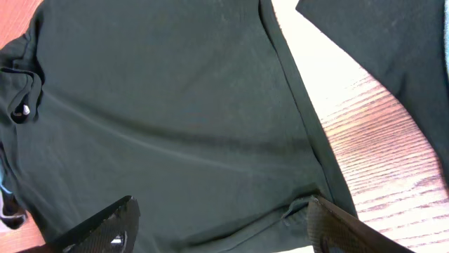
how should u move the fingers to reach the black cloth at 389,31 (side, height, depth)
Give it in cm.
Estimate: 12.3 centimeters to the right, 6.5 centimeters up and 11.0 centimeters forward.
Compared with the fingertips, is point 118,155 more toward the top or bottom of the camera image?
Point 118,155 is nearer the top of the camera image than the fingertips.
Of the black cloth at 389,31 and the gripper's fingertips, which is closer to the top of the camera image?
The black cloth at 389,31 is nearer the top of the camera image than the gripper's fingertips.
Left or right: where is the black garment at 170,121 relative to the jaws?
Left, I think.
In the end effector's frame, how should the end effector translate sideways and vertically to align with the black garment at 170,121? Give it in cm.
To center the black garment at 170,121 on the tool axis, the gripper moves 6.5 centimeters to the left and 4.1 centimeters down.
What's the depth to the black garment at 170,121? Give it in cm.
That's 28.1 centimeters.
